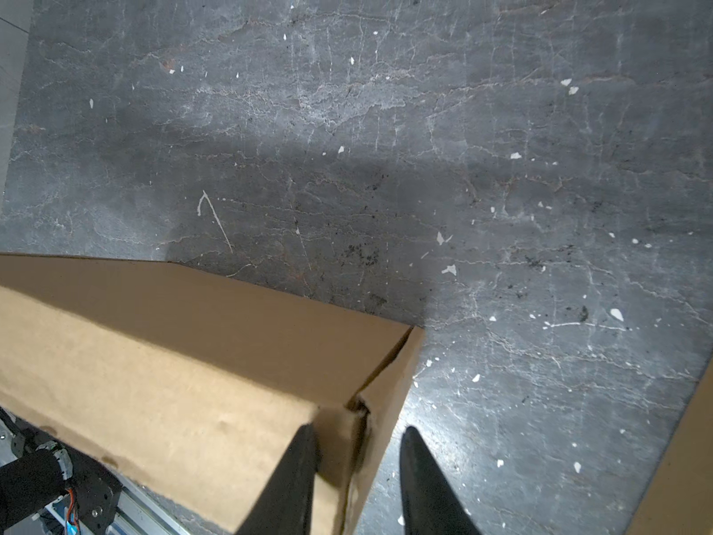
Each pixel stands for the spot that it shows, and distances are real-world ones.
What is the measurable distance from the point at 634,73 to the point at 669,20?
3.2 centimetres

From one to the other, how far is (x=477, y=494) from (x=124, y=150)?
47.9cm

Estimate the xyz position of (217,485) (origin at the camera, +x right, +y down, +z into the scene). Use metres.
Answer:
(-0.050, 0.074, 0.109)

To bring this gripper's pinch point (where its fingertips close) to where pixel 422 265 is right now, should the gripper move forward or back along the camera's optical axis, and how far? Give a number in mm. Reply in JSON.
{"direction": "forward", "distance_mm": 148}

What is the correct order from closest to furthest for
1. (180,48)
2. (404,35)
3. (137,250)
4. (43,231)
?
1. (404,35)
2. (180,48)
3. (137,250)
4. (43,231)

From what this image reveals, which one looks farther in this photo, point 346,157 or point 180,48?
point 180,48

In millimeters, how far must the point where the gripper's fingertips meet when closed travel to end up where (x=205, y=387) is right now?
57

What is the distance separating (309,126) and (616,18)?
229 millimetres

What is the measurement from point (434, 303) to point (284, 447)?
16.8cm

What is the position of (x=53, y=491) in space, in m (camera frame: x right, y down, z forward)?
(-0.359, 0.249, 0.356)

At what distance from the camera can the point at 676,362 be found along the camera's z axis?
192 mm

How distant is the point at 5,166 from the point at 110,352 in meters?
0.551

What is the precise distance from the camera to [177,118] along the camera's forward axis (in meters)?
0.320

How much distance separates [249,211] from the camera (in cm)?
29.4

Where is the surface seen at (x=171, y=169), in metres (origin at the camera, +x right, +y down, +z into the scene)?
(-0.199, -0.099, 0.325)

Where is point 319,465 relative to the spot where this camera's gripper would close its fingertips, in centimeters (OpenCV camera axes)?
(-1.1, 0.7, -0.2)

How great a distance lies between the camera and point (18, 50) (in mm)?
453

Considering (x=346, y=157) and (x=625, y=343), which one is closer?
(x=625, y=343)

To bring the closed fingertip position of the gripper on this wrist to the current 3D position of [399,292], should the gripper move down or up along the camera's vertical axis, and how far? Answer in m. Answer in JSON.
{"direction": "up", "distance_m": 0.031}

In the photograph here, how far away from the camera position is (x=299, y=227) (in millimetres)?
277

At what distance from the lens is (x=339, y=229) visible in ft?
0.867

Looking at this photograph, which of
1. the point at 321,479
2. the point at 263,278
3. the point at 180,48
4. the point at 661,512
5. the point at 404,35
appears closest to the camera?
the point at 321,479

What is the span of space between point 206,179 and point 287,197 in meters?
0.097

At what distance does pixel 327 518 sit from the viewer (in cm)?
9.3

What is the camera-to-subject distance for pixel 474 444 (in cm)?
23.3

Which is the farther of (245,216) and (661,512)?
(245,216)

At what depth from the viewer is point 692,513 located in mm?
166
